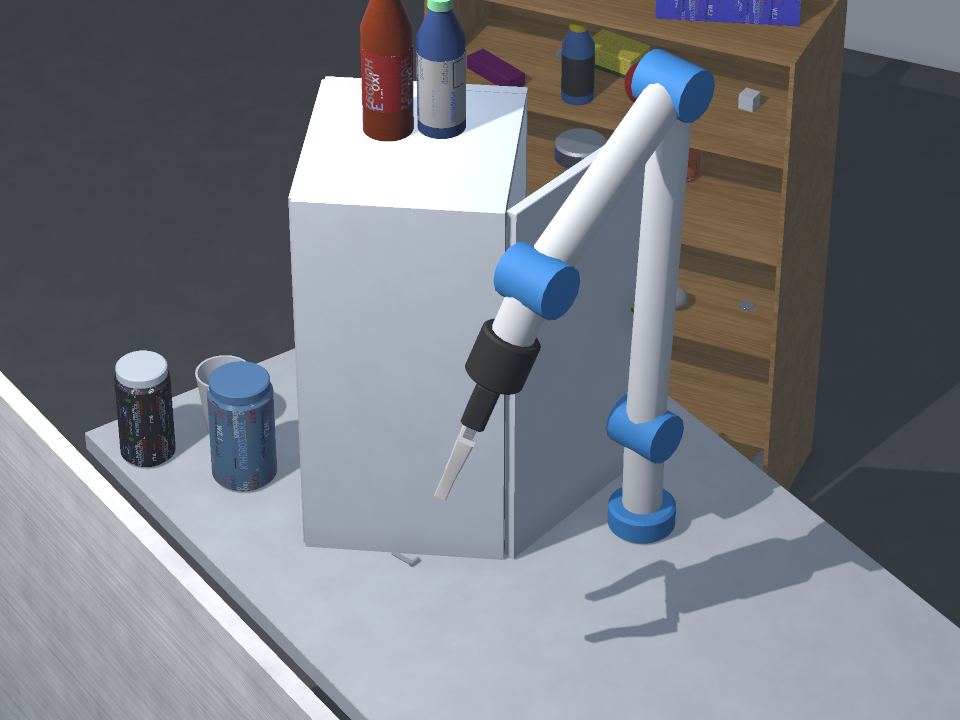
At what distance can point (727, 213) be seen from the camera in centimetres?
491.6

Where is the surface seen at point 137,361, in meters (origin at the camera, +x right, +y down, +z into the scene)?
(-0.430, 0.002, 3.905)

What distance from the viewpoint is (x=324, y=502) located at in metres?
3.79

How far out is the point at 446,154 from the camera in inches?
142.09

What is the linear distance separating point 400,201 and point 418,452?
0.35m

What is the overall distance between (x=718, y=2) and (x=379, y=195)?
1273mm

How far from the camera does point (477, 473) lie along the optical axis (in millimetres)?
3734

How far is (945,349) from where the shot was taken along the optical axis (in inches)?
218.36

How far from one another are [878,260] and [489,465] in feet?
7.20

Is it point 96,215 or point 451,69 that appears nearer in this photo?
point 451,69

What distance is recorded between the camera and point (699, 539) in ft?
12.60

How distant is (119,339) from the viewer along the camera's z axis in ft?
18.28

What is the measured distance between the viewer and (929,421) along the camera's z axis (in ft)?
17.64

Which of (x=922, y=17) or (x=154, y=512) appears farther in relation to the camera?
(x=922, y=17)

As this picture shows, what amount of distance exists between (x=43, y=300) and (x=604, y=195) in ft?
8.02

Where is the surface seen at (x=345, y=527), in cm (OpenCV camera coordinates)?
(-16.5, 20.5, 380.6)

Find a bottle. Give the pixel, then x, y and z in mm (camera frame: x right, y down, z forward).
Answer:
[441, 72], at (-44, -331, 3582)
